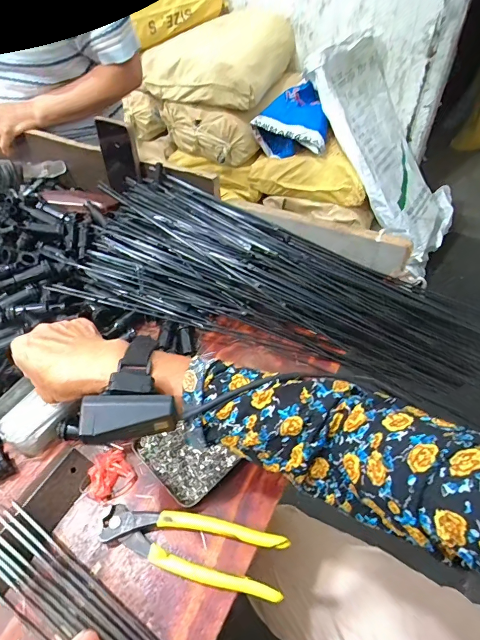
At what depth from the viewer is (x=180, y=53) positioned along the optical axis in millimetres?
1298

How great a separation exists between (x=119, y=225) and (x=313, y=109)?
982mm

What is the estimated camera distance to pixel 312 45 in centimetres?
138.6

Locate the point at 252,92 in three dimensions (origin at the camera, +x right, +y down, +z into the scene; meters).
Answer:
(0.040, -0.731, 1.191)

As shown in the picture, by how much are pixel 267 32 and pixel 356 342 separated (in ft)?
4.828

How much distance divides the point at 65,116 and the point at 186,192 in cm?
35.2

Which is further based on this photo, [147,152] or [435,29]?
[147,152]

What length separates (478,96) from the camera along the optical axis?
1623 millimetres

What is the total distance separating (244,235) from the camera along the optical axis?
511mm

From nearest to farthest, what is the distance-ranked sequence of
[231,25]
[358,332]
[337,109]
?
1. [358,332]
2. [337,109]
3. [231,25]

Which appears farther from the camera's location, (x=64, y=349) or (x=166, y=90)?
(x=166, y=90)

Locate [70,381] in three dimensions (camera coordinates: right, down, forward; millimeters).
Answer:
(-146, 53, 319)

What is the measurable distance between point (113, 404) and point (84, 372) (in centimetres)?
5.6

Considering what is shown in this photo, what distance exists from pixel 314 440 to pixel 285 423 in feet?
0.083

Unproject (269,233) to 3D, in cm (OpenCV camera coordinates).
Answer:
(4.1, -12.0, 51.0)

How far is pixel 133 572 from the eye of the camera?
321mm

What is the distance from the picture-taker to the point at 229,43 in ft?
4.521

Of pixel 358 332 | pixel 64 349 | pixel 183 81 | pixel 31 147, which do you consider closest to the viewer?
pixel 64 349

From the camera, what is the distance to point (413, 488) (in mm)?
218

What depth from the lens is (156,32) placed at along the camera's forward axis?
1308 millimetres

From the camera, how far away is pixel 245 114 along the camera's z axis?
4.121 feet

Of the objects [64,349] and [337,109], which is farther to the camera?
[337,109]

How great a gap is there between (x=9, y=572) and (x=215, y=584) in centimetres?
16.8
